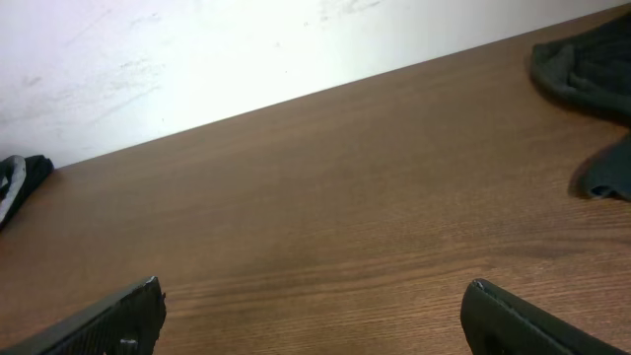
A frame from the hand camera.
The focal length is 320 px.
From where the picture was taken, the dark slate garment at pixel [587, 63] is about 37.9 centimetres away.
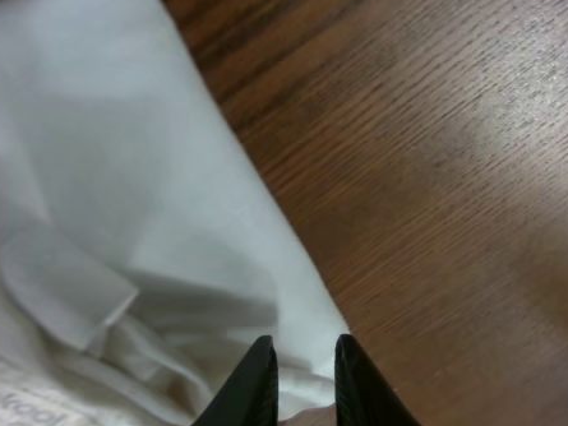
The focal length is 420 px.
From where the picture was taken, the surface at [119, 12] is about 10.1 centimetres away.
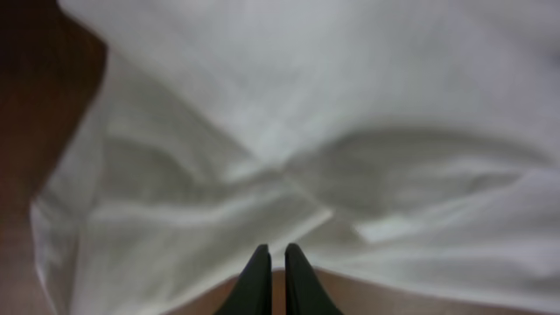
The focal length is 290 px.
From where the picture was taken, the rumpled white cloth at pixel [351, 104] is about 12.5 centimetres away.
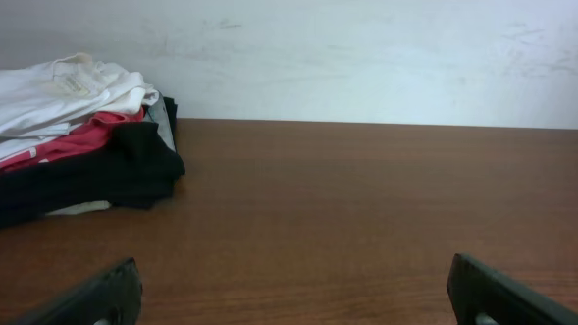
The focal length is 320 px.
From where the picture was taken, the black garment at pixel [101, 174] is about 37.2 centimetres away.
